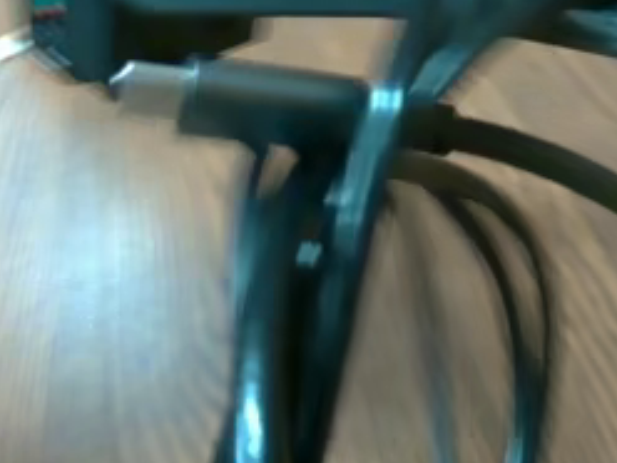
From where the camera stands, is pixel <590, 367> or pixel <389, 237> closer?

Pixel <590, 367>.

How far does pixel <65, 327> lie from the point of view of this shot?

461 mm.

how far away is pixel <187, 257> from the camera in this shot

457 mm.

What's the z-distance of pixel <473, 13> from the camera?

105 mm.

Find the distance between pixel <65, 327> and pixel <384, 334>.

201 mm.

Does pixel <384, 334> lie beyond 820 mm of the camera?

No.

How far away does pixel <21, 322> sit from the point where this was shot?

484 mm.

